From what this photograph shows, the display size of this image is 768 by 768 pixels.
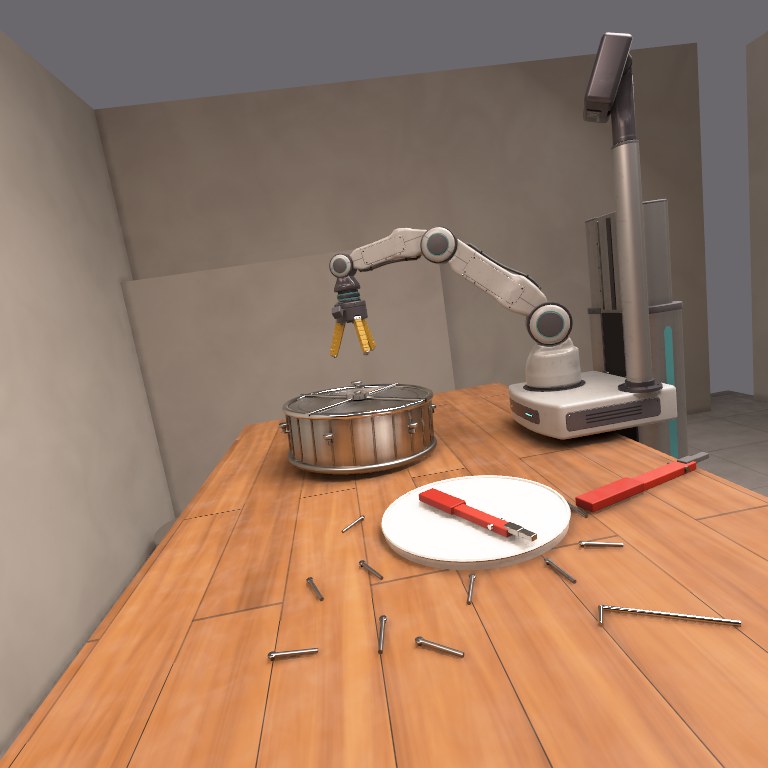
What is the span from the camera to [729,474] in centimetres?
247.0

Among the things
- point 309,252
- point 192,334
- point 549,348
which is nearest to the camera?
point 549,348

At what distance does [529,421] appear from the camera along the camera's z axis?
115.6cm

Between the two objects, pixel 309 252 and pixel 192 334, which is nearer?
pixel 192 334

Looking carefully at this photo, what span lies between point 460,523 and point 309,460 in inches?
18.00

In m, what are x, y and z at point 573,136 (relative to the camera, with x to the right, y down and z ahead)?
(1.219, -1.592, 3.113)

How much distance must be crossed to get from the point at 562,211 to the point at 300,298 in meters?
1.806

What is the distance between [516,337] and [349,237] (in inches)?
50.69

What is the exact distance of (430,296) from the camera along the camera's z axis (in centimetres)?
296.5

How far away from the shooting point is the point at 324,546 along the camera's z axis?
0.792 m

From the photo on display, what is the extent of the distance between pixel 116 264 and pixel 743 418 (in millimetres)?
4073

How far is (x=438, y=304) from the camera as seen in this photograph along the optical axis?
2978 millimetres

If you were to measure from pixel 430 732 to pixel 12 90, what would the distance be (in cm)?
271.9

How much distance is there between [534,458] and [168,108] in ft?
9.774

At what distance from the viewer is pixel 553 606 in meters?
0.565

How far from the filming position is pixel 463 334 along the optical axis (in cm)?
322.7

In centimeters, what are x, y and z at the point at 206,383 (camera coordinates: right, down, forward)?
(-106.2, -0.3, 289.6)

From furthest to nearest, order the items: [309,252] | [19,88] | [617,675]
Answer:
[309,252] → [19,88] → [617,675]

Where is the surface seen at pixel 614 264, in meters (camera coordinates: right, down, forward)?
(0.572, -0.296, 1.201)

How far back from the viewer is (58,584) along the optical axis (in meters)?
1.789

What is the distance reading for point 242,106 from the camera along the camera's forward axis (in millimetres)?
2876

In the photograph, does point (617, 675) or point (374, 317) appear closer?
point (617, 675)

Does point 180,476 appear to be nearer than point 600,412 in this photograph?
No
